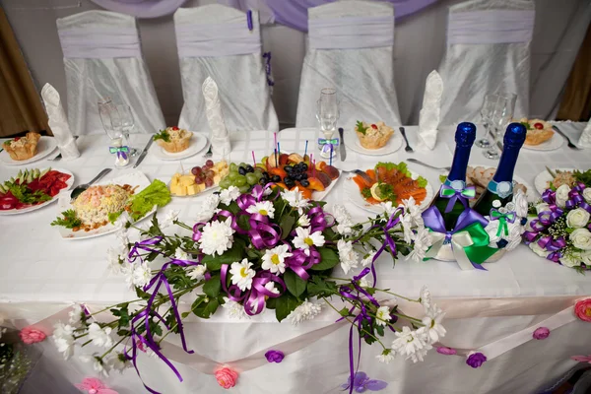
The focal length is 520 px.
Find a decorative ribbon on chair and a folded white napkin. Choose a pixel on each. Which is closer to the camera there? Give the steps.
Decorative ribbon on chair: at (491, 27), depth ≈ 199.1 cm
Folded white napkin: at (216, 118), depth ≈ 151.8 cm
Compare the depths: 151.8 < 199.1
Closer to the camera: folded white napkin
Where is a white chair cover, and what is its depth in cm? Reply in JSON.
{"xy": [225, 65], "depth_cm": 209.3}
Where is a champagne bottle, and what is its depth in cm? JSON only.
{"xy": [456, 176], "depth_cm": 111.9}
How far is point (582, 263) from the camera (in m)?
1.13
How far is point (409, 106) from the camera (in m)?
2.68
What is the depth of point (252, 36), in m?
2.02
